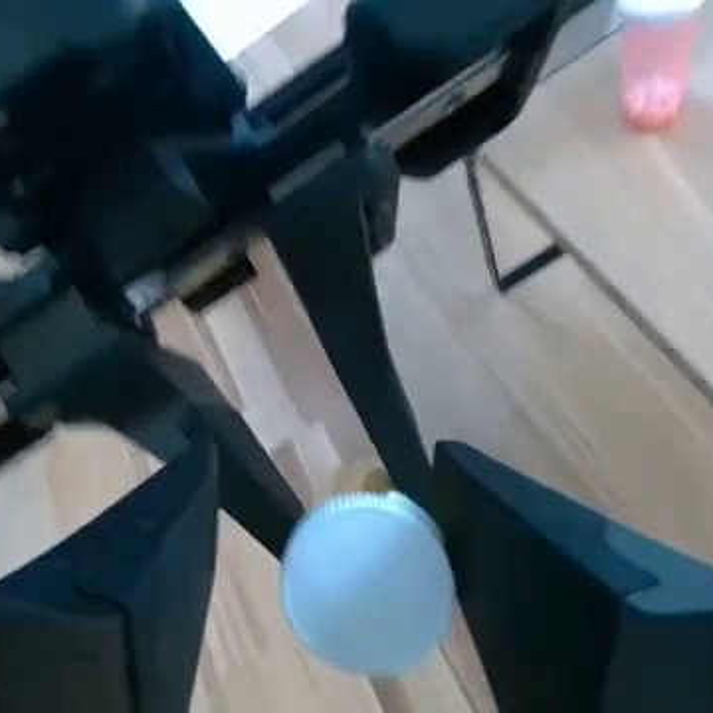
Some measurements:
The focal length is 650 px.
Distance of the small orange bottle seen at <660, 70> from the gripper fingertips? 0.231 metres
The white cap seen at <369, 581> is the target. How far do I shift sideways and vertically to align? 0.004 metres to the right; 0.009 metres down
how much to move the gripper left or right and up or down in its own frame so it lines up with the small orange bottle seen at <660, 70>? 0.137 metres to the right; 0.072 metres up
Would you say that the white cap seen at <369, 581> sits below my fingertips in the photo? yes
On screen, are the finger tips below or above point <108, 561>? above
